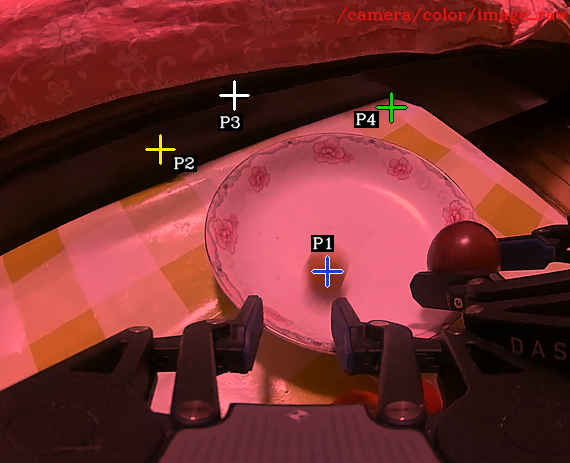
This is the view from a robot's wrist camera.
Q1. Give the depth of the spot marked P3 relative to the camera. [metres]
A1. The range from the camera to the spot marked P3 is 0.272 m.

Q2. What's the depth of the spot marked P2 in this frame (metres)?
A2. The distance between the camera and the spot marked P2 comes out to 0.262 m.

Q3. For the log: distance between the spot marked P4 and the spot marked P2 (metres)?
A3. Between the spot marked P4 and the spot marked P2, the distance is 0.236 m.

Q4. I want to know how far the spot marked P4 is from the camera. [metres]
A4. Measured from the camera, the spot marked P4 is 0.345 m away.

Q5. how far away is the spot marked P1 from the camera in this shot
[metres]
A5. Measured from the camera, the spot marked P1 is 0.194 m away.

